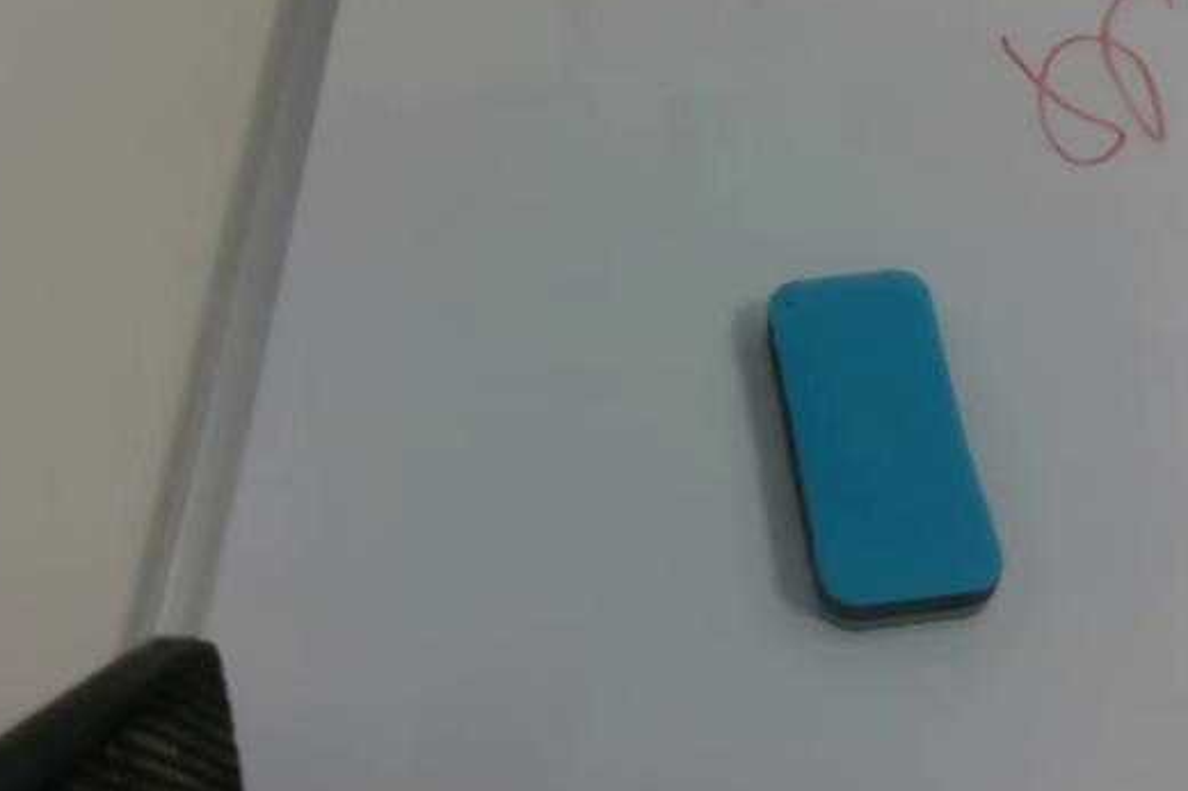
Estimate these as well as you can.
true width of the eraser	5 centimetres
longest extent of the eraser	10 centimetres
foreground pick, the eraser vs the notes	The eraser
